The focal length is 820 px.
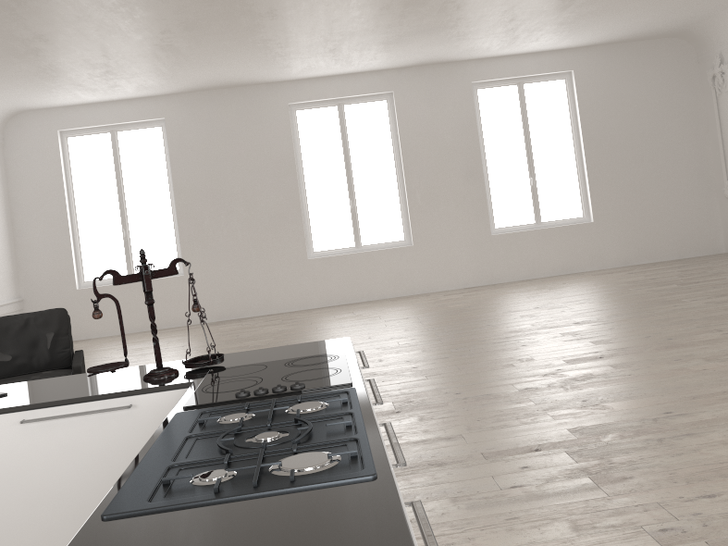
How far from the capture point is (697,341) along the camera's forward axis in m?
6.93

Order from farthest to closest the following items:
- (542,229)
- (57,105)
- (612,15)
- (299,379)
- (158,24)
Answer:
(542,229) > (57,105) > (612,15) > (158,24) > (299,379)

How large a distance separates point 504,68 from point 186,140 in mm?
5497

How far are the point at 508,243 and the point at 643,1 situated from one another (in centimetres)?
462

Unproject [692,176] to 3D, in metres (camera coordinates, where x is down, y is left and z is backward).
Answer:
(-1.67, -5.68, -13.99)

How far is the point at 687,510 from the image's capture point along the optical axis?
3.49 metres

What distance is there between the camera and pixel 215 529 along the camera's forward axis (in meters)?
1.43

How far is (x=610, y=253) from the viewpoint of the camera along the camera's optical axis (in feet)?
45.9

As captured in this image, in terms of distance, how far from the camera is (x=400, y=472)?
4.50 m

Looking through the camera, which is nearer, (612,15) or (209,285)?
(612,15)

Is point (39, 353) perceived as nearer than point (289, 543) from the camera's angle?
No

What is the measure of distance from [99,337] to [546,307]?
24.4 feet

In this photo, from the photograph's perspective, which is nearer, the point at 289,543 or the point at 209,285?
the point at 289,543

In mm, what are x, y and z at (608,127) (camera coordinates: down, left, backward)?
(-2501, -4197, -13852)

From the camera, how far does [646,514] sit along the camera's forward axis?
11.5 ft

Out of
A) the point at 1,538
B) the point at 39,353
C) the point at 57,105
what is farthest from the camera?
the point at 57,105

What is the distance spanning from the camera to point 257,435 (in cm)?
200

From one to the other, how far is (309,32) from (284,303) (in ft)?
16.4

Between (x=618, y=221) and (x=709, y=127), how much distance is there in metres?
2.29

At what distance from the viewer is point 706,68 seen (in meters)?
13.7

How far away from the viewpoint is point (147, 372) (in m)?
3.26

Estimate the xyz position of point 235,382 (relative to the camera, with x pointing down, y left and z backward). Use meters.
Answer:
(0.36, 0.42, -2.75)

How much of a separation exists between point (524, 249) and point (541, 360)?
23.3 feet
